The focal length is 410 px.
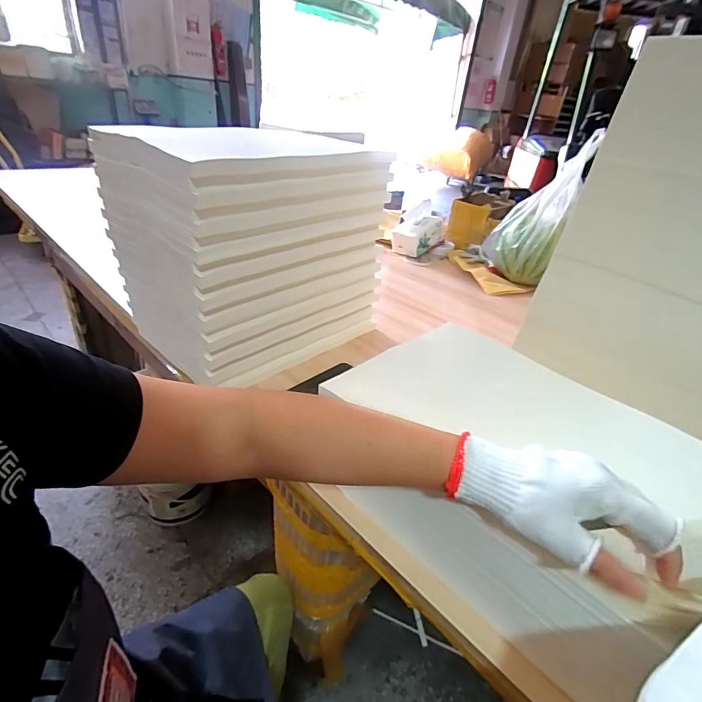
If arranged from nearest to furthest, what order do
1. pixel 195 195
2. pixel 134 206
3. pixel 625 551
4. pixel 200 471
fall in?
1. pixel 625 551
2. pixel 200 471
3. pixel 195 195
4. pixel 134 206

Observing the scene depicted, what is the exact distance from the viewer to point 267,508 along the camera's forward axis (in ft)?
4.275

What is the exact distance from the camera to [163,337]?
66.5 centimetres

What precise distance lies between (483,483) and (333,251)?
46.5 cm

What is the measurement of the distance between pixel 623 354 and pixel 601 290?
99 mm

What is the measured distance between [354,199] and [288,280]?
172mm

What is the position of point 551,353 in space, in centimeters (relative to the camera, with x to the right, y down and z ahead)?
(32.0, 0.4, 64.8)

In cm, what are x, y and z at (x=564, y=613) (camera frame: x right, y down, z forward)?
(16.6, 20.5, 31.6)

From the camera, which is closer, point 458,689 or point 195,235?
point 195,235

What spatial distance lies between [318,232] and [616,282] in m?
0.425

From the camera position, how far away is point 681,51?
0.424m

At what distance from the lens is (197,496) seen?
4.107ft

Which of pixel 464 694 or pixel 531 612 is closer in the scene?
pixel 531 612

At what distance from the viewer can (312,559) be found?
653 millimetres

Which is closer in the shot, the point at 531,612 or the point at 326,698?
the point at 531,612

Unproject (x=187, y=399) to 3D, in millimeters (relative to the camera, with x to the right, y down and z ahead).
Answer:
(-134, 40, 332)

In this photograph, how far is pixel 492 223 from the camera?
3.997ft

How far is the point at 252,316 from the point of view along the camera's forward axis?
59.5cm

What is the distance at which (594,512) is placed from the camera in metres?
0.278

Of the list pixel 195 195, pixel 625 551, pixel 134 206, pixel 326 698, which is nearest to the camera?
pixel 625 551

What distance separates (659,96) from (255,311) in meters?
0.551

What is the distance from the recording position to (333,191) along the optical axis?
0.601 m

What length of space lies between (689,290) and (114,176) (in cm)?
75.8
